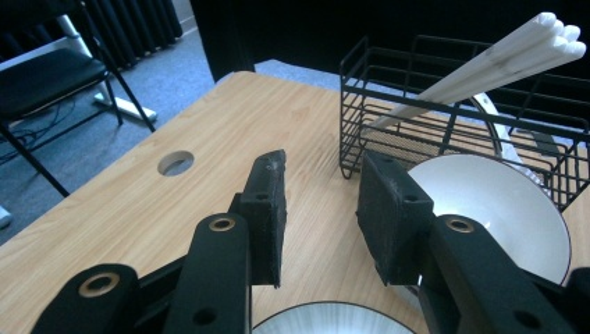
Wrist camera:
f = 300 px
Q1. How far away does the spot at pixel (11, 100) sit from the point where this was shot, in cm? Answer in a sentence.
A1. The camera's distance to the spot at pixel (11, 100) comes out to 97.5 cm.

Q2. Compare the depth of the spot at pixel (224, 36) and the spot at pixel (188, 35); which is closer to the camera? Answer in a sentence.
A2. In the depth comparison of the spot at pixel (224, 36) and the spot at pixel (188, 35), the closer one is the spot at pixel (224, 36).

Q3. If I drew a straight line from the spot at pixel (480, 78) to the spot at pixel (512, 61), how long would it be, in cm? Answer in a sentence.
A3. The Euclidean distance from the spot at pixel (480, 78) to the spot at pixel (512, 61) measures 2.4 cm.

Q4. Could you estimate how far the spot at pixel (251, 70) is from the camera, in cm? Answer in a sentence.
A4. The camera sees the spot at pixel (251, 70) at a depth of 149.1 cm.

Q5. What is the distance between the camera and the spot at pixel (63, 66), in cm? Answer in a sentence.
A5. The distance between the lens and the spot at pixel (63, 66) is 112.7 cm.

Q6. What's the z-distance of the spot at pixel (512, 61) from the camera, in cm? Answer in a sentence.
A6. From the viewpoint of this photo, the spot at pixel (512, 61) is 16.8 cm away.

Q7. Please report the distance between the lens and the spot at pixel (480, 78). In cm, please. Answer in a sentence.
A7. The spot at pixel (480, 78) has a depth from the camera of 19.1 cm.

